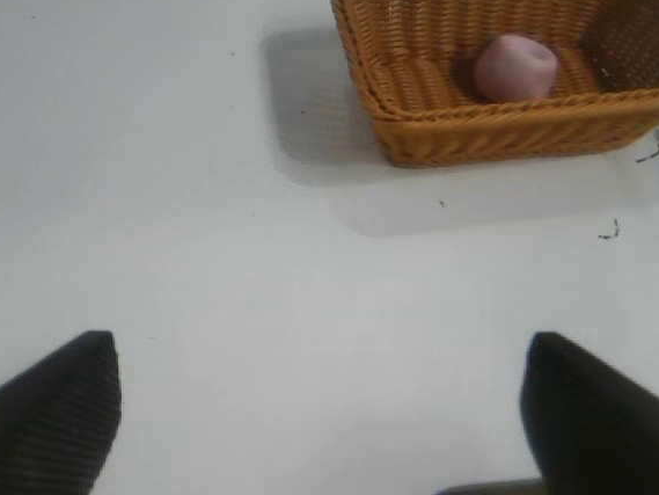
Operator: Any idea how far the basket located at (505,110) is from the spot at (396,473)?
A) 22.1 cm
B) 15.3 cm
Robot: A) 22.1 cm
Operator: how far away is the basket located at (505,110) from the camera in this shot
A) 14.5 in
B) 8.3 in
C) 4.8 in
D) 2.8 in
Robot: A) 14.5 in
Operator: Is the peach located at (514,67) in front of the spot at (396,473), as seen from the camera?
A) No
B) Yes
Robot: A) No
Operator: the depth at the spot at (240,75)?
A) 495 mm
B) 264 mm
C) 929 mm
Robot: A) 495 mm
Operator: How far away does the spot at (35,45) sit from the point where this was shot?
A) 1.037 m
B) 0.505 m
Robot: B) 0.505 m
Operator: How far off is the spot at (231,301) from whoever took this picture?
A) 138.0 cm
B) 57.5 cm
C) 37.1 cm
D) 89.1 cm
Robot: C) 37.1 cm
